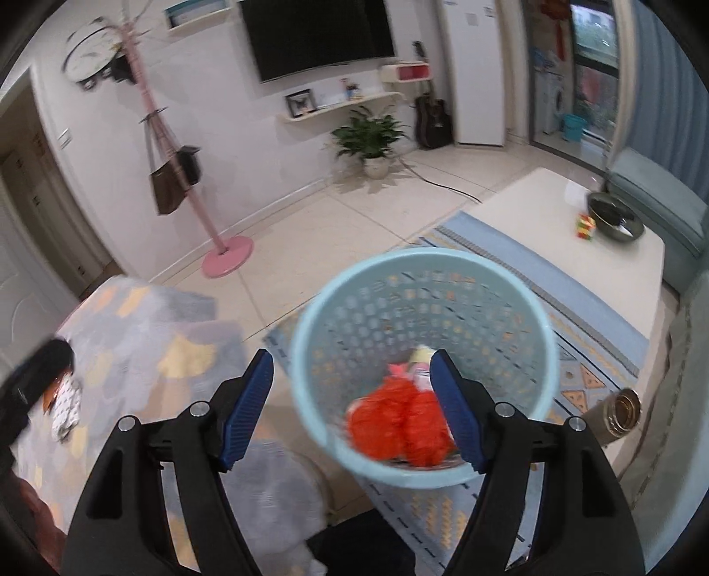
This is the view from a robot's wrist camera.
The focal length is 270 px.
closer to camera: the red plastic bag at [399, 421] or the point at [365, 355]? Answer: the red plastic bag at [399, 421]
am i right that the blanket at [155, 346] is further from camera than the colour cube at [585, 226] Answer: no
Which is the more faraway one, the pink coat stand at [226, 255] or the white coffee table at [554, 222]? Answer: the pink coat stand
Find the depth of the light blue perforated basket at [421, 284]. Use inches. Answer: about 13.9 inches
Which one is deeper in the image, the point at [241, 83] or the point at [357, 116]? Answer: the point at [357, 116]
Give me the depth of the point at [223, 307]. Use inches. Answer: about 50.7 inches
